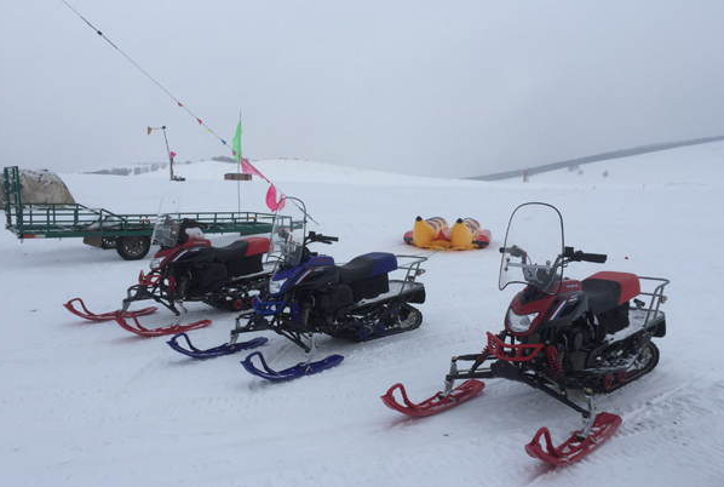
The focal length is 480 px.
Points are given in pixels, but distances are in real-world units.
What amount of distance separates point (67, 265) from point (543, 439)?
967 centimetres

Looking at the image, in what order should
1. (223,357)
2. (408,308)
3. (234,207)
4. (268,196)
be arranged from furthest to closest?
1. (234,207)
2. (268,196)
3. (408,308)
4. (223,357)

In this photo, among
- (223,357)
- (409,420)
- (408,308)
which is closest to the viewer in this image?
(409,420)

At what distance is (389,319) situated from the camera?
222 inches

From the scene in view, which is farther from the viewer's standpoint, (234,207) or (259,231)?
(234,207)

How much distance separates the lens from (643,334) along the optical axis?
4116 mm

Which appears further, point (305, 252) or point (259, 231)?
point (259, 231)

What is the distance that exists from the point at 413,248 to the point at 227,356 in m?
7.02

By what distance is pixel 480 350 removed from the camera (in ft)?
16.5

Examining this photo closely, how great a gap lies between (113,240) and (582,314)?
1060 centimetres

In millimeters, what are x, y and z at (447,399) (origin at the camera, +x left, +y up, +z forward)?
(-676, -1234, 3770)

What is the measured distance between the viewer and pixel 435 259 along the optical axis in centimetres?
1023

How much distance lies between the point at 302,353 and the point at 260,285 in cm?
191

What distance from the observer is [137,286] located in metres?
6.23

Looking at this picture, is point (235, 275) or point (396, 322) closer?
point (396, 322)

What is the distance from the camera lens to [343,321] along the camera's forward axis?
5226mm

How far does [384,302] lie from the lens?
5.64m

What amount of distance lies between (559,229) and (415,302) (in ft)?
8.21

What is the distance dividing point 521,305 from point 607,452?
1085mm

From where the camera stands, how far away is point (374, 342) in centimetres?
540

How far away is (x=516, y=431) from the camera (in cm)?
337

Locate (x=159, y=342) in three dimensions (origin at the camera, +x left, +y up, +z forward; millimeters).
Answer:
(2328, -1132, 5436)

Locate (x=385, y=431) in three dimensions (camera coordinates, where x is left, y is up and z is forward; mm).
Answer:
(-168, -1345, 3392)
